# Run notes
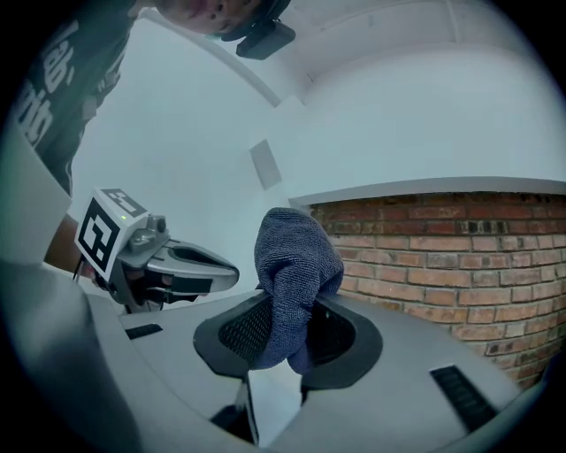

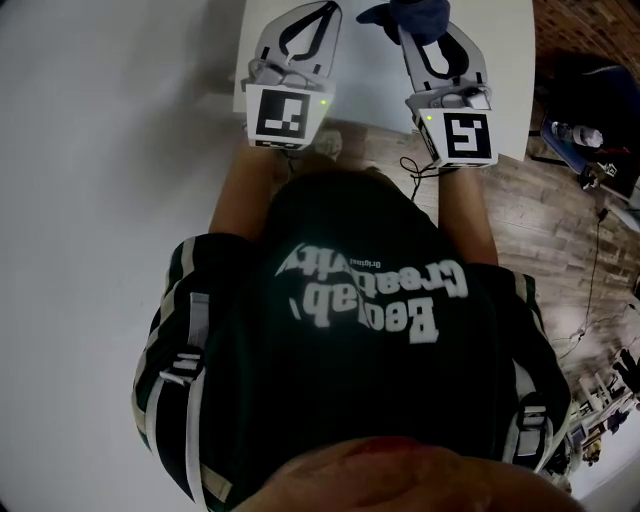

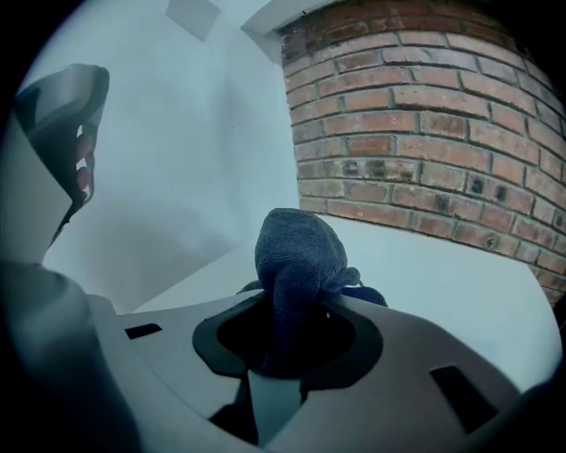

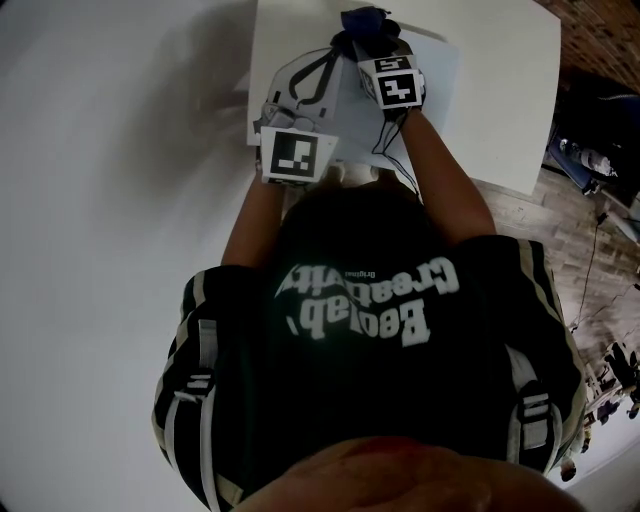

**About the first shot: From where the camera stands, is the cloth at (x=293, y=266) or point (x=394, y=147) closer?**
cloth at (x=293, y=266)

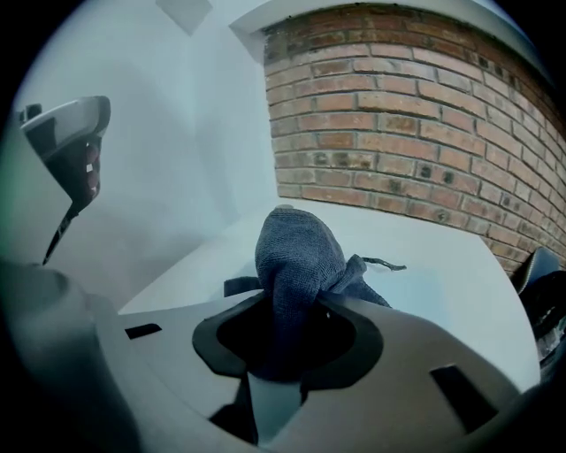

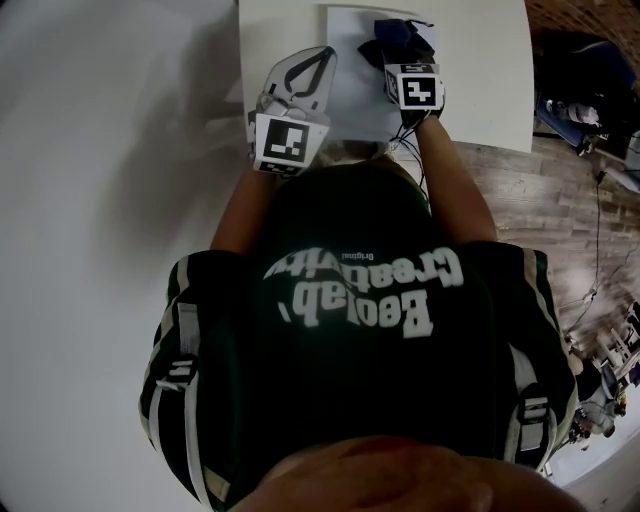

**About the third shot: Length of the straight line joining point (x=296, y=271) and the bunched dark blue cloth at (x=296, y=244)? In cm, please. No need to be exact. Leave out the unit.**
2

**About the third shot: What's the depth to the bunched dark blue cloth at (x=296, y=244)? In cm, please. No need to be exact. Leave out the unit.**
10

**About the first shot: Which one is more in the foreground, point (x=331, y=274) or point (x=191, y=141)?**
point (x=331, y=274)

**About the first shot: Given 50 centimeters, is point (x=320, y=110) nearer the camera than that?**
No

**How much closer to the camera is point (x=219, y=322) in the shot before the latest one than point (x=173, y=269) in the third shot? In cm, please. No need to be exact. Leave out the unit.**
19

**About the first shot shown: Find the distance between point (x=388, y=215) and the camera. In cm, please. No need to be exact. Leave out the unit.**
46

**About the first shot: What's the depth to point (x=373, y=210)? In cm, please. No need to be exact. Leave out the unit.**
51

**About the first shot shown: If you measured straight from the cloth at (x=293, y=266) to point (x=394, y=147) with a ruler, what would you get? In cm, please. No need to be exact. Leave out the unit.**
58

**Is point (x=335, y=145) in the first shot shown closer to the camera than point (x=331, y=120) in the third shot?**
No

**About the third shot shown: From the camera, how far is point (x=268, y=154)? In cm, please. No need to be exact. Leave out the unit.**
37

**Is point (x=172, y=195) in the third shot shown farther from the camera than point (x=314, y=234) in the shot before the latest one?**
Yes

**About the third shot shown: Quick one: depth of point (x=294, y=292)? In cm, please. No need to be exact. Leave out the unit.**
8

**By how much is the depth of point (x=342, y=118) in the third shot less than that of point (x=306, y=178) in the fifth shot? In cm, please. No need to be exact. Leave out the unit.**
19

